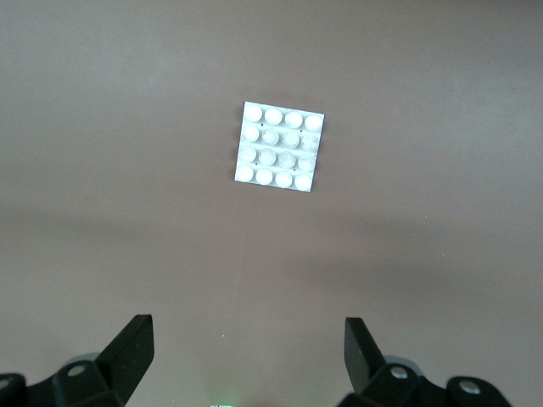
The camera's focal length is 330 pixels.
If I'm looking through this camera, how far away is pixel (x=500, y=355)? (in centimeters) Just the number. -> 62.0
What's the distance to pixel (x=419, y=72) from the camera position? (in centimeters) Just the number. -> 51.3
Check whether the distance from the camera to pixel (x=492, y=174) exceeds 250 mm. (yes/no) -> yes
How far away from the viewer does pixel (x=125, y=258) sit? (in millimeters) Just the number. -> 581
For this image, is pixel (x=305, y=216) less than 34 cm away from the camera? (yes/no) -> no
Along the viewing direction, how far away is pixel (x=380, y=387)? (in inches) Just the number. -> 4.1
